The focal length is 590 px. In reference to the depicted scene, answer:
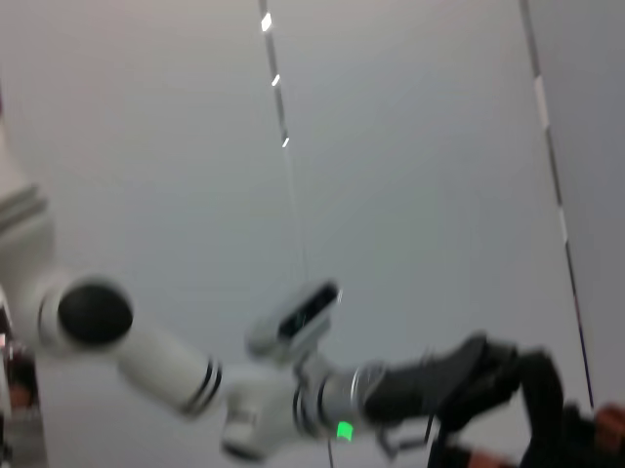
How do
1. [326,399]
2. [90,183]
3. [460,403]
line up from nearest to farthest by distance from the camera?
1. [460,403]
2. [326,399]
3. [90,183]

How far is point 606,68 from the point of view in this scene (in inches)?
32.64

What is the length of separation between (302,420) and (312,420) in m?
0.013

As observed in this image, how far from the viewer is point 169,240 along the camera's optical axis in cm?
81.6

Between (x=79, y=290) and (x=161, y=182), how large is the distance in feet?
1.235

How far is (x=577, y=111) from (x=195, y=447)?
2.373 ft

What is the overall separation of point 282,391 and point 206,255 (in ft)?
1.105

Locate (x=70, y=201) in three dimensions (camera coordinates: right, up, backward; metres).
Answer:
(-0.333, 0.046, -0.799)

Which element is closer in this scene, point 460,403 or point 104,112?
point 460,403

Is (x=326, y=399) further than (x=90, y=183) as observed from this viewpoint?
No

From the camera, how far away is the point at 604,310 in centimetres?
85.8

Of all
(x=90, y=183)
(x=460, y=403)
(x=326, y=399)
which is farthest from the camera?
(x=90, y=183)

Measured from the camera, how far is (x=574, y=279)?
2.939ft

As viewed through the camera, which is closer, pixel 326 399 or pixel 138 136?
pixel 326 399

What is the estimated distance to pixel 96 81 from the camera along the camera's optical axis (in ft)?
2.644

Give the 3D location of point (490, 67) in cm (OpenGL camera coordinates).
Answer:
(25.4, 24.9, -88.3)

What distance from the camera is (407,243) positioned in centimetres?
85.9

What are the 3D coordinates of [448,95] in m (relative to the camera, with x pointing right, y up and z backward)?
(0.190, 0.207, -0.873)

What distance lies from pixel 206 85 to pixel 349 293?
356 mm

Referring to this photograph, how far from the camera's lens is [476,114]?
87.8cm

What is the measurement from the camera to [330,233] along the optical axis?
0.844m

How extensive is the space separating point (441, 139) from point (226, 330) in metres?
0.415

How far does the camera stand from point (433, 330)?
34.07 inches
